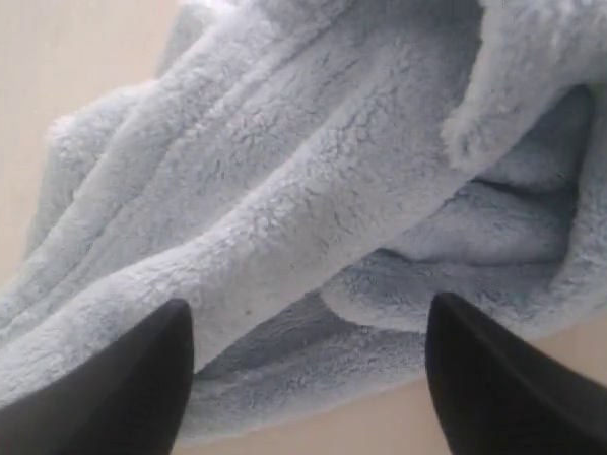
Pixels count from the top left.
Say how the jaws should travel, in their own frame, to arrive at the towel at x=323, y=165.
right 0.2 cm, then up 4.1 cm, then forward 2.2 cm
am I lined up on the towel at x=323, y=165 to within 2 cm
nope
